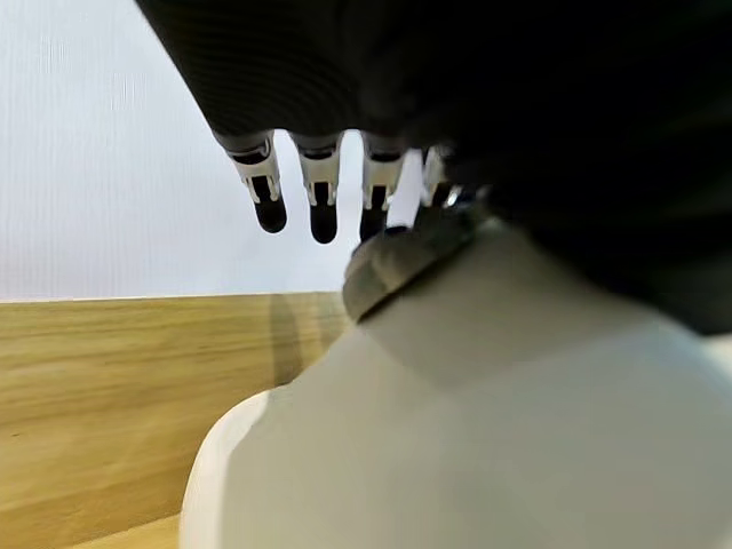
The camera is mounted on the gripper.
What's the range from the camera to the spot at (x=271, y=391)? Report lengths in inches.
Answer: The spot at (x=271, y=391) has a depth from the camera of 5.2 inches.
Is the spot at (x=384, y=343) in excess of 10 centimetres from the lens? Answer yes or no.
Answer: no
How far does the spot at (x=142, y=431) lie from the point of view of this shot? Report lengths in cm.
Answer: The spot at (x=142, y=431) is at a depth of 12.5 centimetres.
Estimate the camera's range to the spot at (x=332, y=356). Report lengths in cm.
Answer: The estimated depth of the spot at (x=332, y=356) from the camera is 8.9 centimetres.
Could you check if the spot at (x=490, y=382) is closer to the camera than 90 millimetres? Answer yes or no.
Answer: yes
